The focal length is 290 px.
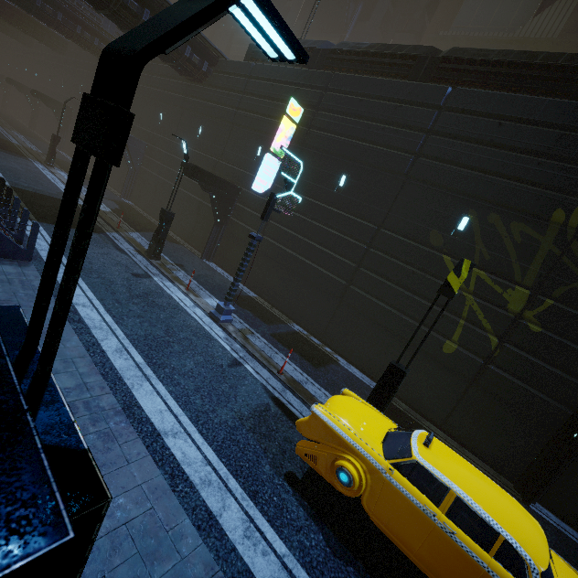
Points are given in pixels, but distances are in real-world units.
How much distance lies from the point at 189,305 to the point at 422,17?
38.0 m

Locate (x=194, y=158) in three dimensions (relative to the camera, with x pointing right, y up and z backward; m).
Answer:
(-6.58, 9.04, -20.36)

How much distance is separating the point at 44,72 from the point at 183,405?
5624 cm

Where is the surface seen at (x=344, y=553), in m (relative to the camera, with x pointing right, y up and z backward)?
(0.96, -4.59, -5.05)

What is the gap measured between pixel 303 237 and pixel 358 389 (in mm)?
7799

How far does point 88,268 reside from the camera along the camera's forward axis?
34.5 feet

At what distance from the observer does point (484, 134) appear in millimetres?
10835

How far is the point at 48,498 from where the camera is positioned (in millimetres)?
723

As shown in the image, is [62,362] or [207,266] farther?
[207,266]

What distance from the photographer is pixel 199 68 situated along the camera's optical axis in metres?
19.3

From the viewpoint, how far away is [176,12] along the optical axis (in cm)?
137

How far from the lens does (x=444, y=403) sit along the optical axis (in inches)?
441

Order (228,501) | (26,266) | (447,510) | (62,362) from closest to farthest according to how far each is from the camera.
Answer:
(447,510) → (228,501) → (62,362) → (26,266)

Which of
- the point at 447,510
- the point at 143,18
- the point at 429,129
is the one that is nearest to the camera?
the point at 447,510

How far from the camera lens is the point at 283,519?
515 cm

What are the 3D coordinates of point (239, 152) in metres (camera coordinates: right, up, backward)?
(-3.10, 8.50, -18.23)

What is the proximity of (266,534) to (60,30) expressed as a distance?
37471 mm

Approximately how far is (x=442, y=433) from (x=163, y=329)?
10.6m

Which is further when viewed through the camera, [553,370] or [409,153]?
[409,153]

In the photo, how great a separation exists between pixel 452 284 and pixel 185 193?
18872 mm

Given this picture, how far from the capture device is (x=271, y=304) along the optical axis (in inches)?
636

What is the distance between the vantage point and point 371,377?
12.9m
